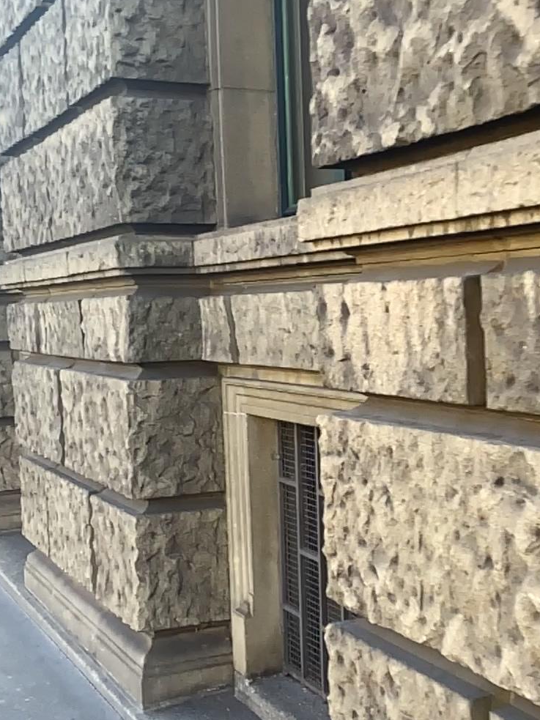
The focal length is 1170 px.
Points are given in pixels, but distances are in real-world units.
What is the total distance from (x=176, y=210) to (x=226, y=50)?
0.62m

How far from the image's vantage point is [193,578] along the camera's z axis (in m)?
4.50

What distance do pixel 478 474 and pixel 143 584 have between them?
103 inches

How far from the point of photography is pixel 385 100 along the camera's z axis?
2409 millimetres

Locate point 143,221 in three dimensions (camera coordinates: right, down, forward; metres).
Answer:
(-0.46, -0.50, 4.32)

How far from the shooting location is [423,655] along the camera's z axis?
2.35 metres

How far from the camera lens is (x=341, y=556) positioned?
2.63m

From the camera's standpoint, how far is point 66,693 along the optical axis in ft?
15.3

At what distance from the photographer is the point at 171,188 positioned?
4.34 metres

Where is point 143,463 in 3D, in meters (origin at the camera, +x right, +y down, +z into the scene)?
(-0.48, 0.39, 4.45)

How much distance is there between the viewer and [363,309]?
2.54 m

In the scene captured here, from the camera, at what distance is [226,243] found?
4089 mm

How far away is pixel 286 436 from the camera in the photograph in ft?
13.8

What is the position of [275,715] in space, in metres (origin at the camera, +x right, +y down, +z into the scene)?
(0.02, 1.24, 4.02)
